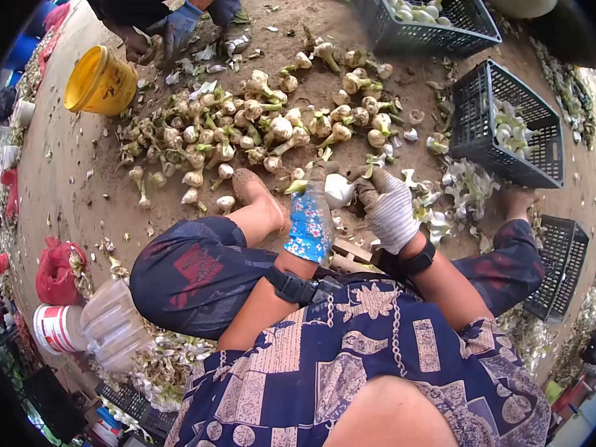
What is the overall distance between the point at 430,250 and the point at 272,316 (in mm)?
231

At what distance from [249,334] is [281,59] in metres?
0.744

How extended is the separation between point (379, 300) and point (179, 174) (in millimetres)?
666

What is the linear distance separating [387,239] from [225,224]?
26.3 cm

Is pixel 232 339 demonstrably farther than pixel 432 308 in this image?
Yes

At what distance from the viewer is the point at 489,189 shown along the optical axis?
0.514m

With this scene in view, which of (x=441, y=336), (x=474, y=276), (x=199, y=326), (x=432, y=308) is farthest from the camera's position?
(x=474, y=276)

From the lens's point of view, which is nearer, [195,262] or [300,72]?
[195,262]

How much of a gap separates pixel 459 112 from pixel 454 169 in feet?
0.645

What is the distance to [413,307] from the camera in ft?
0.871

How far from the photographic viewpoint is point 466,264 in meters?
0.394

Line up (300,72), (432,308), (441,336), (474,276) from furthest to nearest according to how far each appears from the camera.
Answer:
(300,72)
(474,276)
(432,308)
(441,336)

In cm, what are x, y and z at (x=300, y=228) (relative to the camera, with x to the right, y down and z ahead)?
(0.3, 0.6, 29.3)

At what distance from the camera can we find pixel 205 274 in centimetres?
27.9

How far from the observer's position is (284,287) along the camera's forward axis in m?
0.287

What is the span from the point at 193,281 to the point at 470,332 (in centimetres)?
38.7

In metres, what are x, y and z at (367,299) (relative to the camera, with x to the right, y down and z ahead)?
(0.088, 0.099, 0.275)

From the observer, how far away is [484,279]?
0.351 metres

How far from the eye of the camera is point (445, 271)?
270mm

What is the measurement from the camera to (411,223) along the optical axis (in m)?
0.278

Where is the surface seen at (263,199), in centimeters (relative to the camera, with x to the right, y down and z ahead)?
(-8.3, -5.8, 55.2)

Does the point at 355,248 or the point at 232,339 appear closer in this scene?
the point at 232,339

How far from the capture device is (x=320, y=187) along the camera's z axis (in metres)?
0.284
